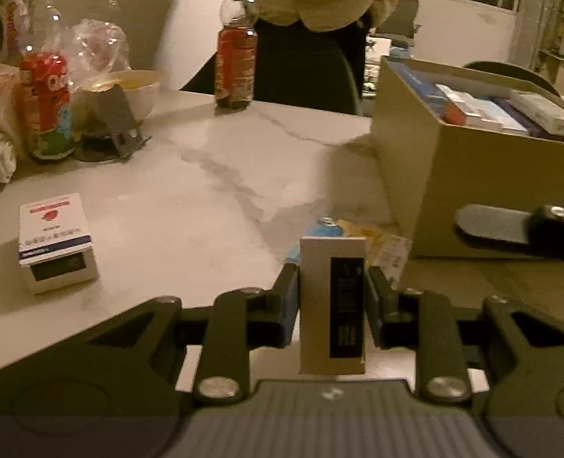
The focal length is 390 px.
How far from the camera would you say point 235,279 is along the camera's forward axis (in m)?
0.274

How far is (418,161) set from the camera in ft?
0.923

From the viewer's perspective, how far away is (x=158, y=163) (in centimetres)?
41.1

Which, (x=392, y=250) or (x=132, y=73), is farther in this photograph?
(x=132, y=73)

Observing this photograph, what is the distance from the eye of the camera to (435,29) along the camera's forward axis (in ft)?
12.928

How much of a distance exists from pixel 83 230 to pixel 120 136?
0.190 m

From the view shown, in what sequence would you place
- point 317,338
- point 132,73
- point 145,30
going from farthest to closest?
point 145,30 → point 132,73 → point 317,338

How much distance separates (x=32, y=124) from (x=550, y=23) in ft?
16.476

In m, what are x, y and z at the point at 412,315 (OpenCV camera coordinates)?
(0.035, 0.024, 0.100)

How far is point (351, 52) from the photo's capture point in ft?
2.956

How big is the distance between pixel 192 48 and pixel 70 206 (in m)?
1.006

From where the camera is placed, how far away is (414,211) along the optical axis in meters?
0.288

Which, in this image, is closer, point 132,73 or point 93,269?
point 93,269

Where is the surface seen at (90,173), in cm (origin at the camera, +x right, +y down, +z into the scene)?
(-20.8, -5.3, 38.2)

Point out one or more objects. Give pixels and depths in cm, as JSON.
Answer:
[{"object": "slim white box", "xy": [333, 304], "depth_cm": 13.5}, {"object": "cardboard box", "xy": [487, 179], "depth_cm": 25.0}]

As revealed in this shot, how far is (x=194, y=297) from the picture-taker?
25.6 centimetres

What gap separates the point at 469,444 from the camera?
46mm

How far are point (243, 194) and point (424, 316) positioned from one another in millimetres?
295
